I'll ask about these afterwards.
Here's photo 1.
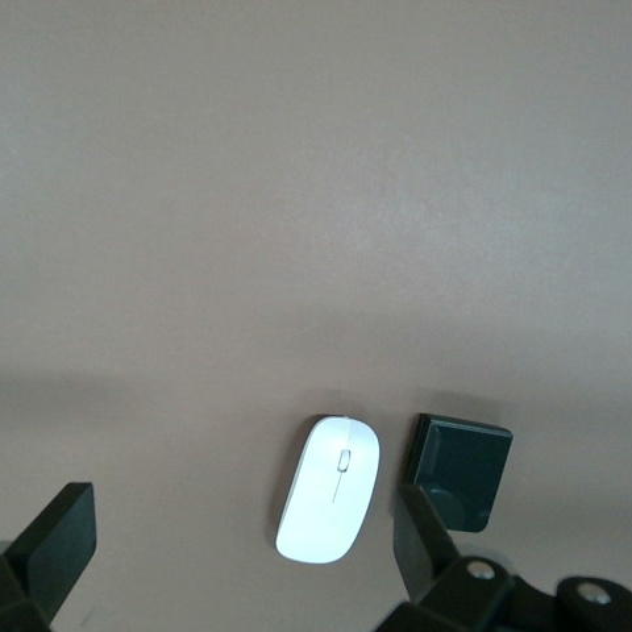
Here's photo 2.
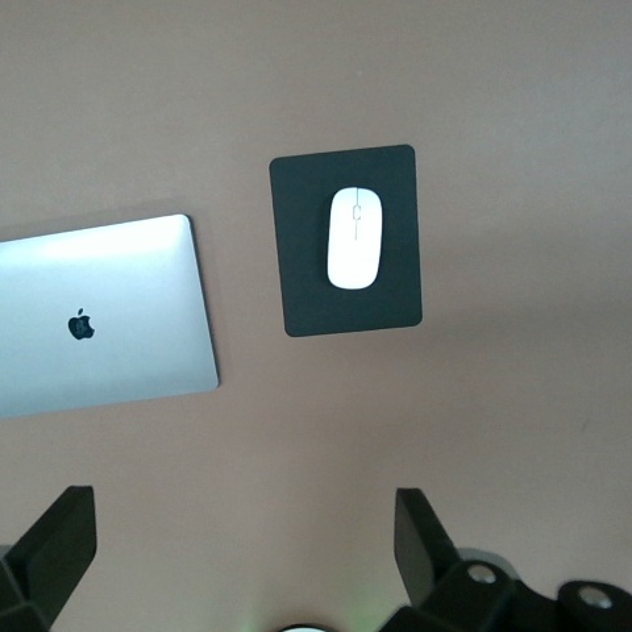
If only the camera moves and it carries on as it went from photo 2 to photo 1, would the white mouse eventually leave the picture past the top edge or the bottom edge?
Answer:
the bottom edge
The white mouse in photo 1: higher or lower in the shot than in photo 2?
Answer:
lower
